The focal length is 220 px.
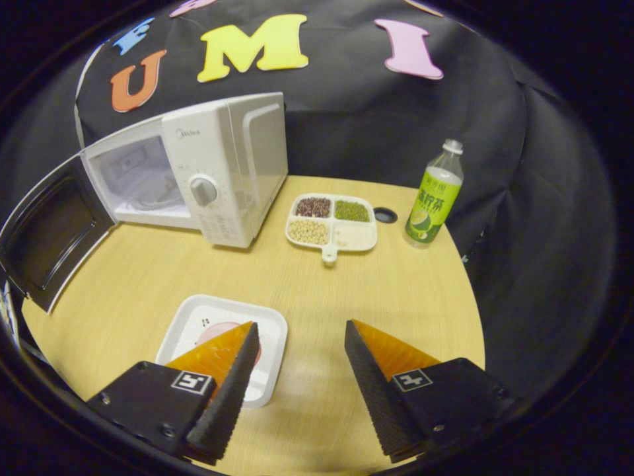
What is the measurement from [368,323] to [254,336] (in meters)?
0.164

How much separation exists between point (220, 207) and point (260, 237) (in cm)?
11.3

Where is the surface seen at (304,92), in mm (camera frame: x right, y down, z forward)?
(-18, -426, 426)

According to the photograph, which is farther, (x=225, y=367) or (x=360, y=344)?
(x=360, y=344)

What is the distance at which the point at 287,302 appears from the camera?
0.258m

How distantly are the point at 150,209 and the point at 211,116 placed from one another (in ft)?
1.035

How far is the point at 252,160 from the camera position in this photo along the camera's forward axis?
0.273m

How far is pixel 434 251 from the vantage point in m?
0.338

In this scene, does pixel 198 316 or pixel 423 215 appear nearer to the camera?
pixel 198 316

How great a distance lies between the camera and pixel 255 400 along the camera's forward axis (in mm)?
151

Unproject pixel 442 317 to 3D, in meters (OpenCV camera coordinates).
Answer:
(0.182, 0.123, 0.242)

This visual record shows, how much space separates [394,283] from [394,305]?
0.038m

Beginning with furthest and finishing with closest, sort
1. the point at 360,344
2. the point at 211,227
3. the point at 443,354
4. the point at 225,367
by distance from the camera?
the point at 211,227 → the point at 443,354 → the point at 360,344 → the point at 225,367

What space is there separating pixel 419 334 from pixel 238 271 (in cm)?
27.3

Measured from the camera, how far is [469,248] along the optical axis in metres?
0.773

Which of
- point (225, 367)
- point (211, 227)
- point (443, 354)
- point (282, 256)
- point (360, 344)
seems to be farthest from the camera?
point (282, 256)

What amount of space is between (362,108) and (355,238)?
1.323ft

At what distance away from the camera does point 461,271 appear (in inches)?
11.97

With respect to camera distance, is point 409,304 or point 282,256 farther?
point 282,256

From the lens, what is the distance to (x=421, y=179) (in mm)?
584

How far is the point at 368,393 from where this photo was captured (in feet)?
0.255

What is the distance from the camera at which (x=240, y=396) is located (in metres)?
0.075

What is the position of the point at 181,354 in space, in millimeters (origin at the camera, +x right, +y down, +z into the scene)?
(-160, 162, 181)
